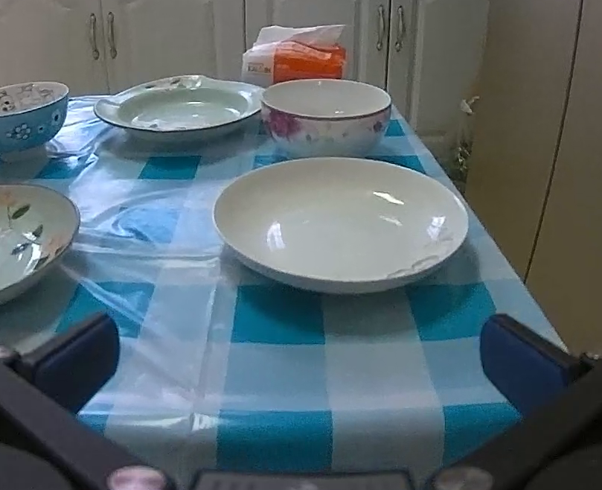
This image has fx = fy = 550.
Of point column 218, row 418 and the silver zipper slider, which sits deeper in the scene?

Not in frame.

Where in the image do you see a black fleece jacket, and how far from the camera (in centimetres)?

Not in the image.

Tell me how far into the scene point column 24, row 264 sits, measured from the camera.

About 33.6 centimetres.

